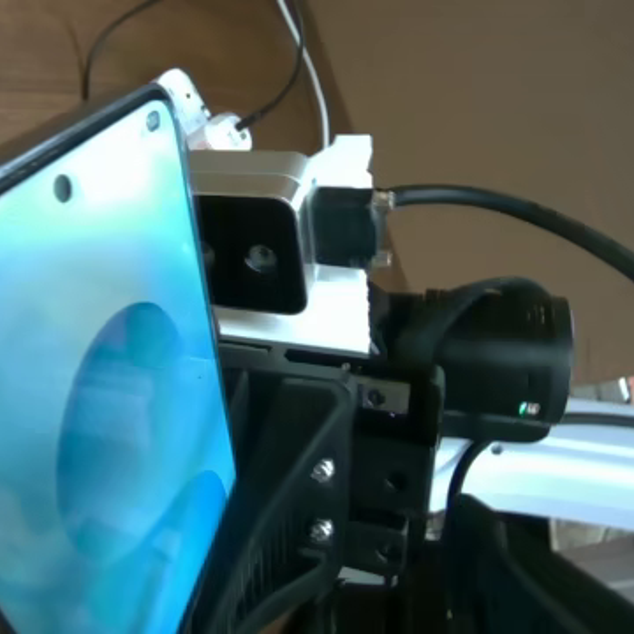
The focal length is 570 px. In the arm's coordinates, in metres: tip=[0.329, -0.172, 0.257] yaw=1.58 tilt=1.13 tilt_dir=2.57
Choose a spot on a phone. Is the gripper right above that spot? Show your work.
Phone: at (22, 388)
Where the gripper would land: (170, 523)
Gap right in the image ≈ -0.043 m
Gap up in the image ≈ 0.012 m
Image right, in the arm's axes = (cos(yaw), sin(yaw)) = (cos(1.58), sin(1.58)) = (-0.009, 1.000)
Image up, in the arm's axes = (-sin(yaw), cos(yaw)) = (-1.000, -0.009)
Move = gap right × image right + gap up × image up = -0.043 × (-0.009, 1.000) + 0.012 × (-1.000, -0.009) = (-0.012, -0.043) m
Goal = tip + move = (0.329, -0.172) + (-0.012, -0.043) = (0.317, -0.215) m
Distance to move = √((-0.012)² + (-0.043)²) = 0.045 m
Lined up (within 0.02 m)? 0.045 ≥ 0.02, so no
